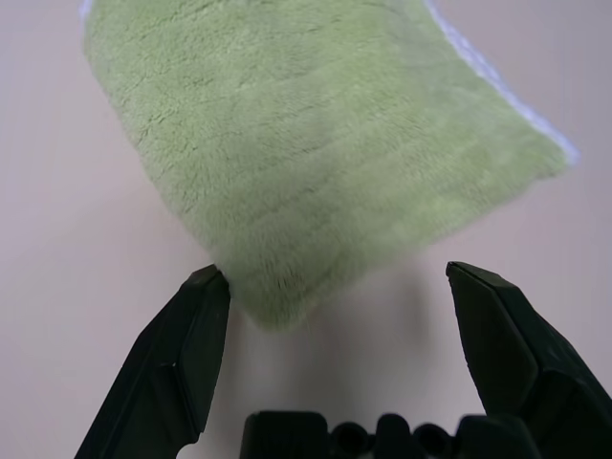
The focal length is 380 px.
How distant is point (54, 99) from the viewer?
0.153 metres

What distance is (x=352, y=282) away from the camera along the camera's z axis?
0.166m

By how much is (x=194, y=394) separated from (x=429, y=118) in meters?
0.166

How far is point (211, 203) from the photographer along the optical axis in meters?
0.153

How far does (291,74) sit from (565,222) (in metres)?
0.172

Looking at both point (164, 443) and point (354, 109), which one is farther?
point (354, 109)

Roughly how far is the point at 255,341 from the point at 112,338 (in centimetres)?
5.3

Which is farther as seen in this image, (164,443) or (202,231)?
(202,231)

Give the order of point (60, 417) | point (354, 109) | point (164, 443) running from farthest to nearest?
point (354, 109) → point (60, 417) → point (164, 443)

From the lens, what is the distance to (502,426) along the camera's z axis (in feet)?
0.200

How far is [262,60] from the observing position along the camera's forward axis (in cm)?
17.2

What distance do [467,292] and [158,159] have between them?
0.125m

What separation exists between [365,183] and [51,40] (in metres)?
0.147

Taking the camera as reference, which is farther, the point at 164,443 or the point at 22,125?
the point at 22,125

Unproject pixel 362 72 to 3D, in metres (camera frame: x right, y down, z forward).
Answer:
(0.028, -0.078, 0.185)

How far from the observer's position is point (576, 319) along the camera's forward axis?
198mm

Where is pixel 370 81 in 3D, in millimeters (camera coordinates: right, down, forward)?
(31, -74, 185)

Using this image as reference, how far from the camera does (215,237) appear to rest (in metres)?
0.152

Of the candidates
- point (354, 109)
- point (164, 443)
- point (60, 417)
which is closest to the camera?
point (164, 443)

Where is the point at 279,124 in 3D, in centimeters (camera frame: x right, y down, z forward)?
(-1.2, -4.7, 16.5)

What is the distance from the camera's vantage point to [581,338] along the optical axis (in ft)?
0.642

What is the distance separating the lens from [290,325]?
15.5 centimetres

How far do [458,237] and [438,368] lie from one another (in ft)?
0.210
